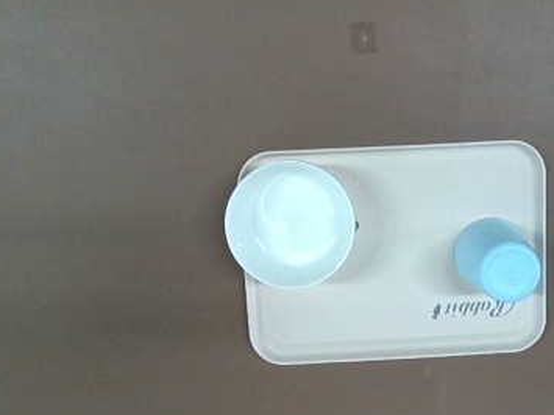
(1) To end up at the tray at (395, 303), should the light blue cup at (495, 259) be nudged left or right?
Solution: Left
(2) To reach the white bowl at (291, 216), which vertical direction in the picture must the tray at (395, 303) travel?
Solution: Up
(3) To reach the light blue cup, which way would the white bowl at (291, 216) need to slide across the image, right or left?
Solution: Right
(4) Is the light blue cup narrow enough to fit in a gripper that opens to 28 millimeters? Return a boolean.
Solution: False
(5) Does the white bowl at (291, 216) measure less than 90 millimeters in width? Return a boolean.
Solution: False
